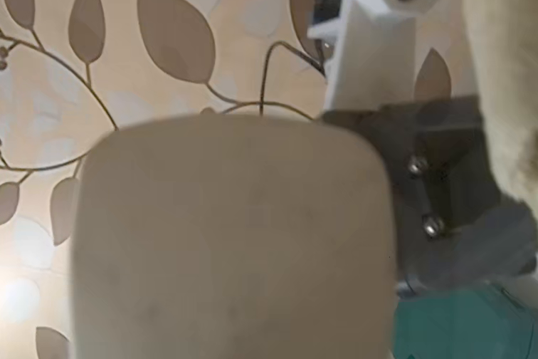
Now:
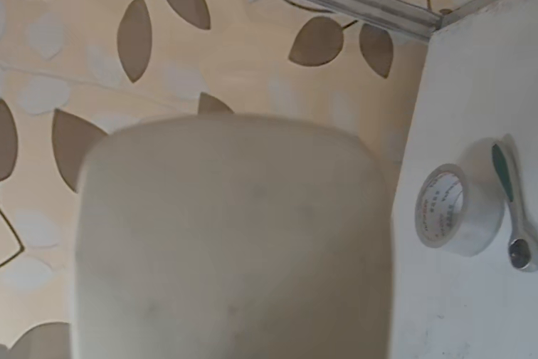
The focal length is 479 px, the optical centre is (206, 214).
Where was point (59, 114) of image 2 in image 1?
out of view
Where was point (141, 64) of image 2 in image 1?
out of view
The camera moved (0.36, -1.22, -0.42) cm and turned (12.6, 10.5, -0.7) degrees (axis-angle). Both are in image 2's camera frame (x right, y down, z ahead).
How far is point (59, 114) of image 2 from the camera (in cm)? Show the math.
Match in image 1: out of view, so can't triangulate
Depth: about 69.8 cm
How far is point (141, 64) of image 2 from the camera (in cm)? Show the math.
Match in image 1: out of view, so can't triangulate
Depth: about 71.2 cm
